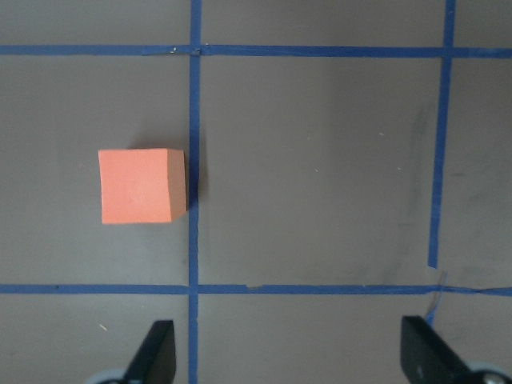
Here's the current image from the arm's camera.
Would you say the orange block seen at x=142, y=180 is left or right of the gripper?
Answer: left
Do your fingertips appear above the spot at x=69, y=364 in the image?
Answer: yes
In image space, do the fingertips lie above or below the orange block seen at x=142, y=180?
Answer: below
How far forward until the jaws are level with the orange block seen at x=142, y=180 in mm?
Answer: 156 mm
